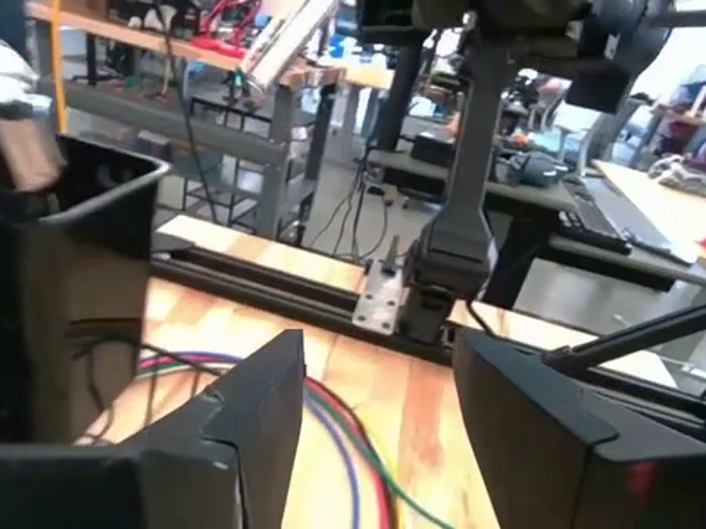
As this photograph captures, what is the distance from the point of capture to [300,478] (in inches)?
15.31

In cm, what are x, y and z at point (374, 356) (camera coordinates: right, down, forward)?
(2.4, 10.7, 55.4)

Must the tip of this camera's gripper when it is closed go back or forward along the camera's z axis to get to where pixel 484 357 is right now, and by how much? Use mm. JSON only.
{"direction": "back", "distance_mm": 19}

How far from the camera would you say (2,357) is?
0.195 m

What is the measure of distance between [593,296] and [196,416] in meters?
3.091

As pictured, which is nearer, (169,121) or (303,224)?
(169,121)

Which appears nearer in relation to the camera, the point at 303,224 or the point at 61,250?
the point at 61,250

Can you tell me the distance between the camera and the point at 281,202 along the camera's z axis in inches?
87.32

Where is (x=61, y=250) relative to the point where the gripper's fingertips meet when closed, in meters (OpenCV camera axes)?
(-0.117, -0.025, 0.066)

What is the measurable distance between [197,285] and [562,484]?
22.48 inches

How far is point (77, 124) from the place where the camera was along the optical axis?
2.453m

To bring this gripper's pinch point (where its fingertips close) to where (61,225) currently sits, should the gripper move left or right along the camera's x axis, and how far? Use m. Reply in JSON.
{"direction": "left", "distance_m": 0.114}

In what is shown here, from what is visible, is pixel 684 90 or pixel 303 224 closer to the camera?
pixel 303 224

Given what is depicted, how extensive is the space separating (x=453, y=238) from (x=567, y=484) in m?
0.458

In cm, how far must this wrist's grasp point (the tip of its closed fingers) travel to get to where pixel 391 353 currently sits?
46.4

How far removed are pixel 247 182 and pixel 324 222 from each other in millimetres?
565

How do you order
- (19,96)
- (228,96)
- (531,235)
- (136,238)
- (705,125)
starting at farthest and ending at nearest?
(705,125), (228,96), (531,235), (136,238), (19,96)

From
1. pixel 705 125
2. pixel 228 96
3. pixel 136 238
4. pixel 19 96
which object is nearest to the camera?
pixel 19 96

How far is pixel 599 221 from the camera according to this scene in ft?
3.661

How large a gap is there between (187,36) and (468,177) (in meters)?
1.861

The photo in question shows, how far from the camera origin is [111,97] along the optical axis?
2.182m

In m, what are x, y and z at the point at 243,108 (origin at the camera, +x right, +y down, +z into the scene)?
(-0.572, -0.816, 2.474)

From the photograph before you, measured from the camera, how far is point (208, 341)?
1.674 ft

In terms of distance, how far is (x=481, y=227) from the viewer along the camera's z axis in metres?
0.514

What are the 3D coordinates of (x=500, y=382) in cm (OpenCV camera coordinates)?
(2.6, 2.1, 8.4)

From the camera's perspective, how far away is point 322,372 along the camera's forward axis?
508 mm

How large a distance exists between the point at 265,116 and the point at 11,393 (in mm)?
2347
